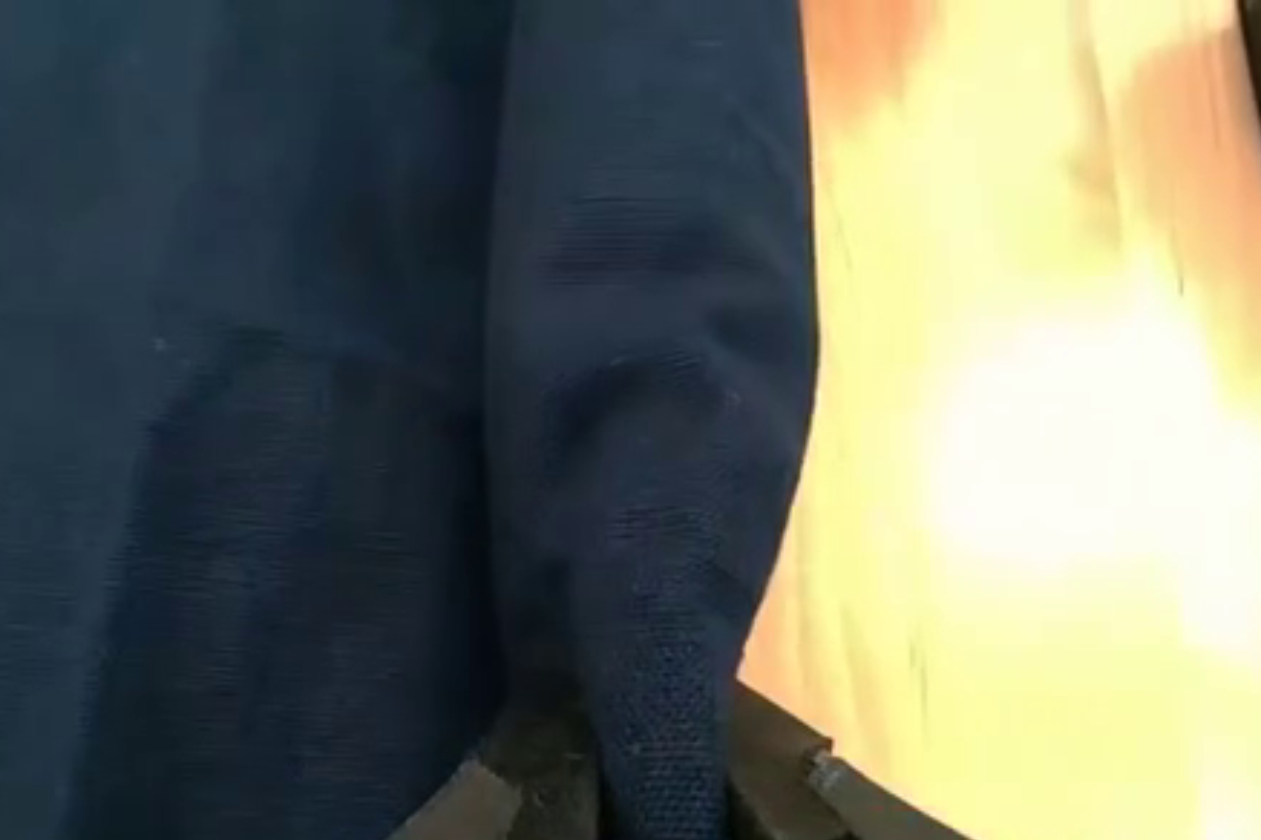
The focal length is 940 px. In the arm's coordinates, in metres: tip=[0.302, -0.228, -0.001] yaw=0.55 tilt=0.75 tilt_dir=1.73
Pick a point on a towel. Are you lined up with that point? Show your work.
Towel: at (640, 735)
Spot straight below the gripper: (609, 693)
Offset right in the image: about -0.010 m (measured parallel to the ground, though from here the point appears right of the landing spot)
Offset up in the image: about -0.008 m
Image right, in the arm's axes = (cos(yaw), sin(yaw)) = (cos(0.55), sin(0.55)) = (0.853, 0.523)
Image up, in the arm's axes = (-sin(yaw), cos(yaw)) = (-0.523, 0.853)
Move = offset right * image right + offset up * image up = -0.010 * (0.853, 0.523) + (-0.008) * (-0.523, 0.853) = (-0.004, -0.012) m
New position = tip + move = (0.302, -0.228) + (-0.004, -0.012) = (0.298, -0.240) m
Distance to move = sqrt((-0.004)^2 + (-0.012)^2) = 0.013 m
Lined up (within 0.02 m)? 0.013 < 0.02, so yes
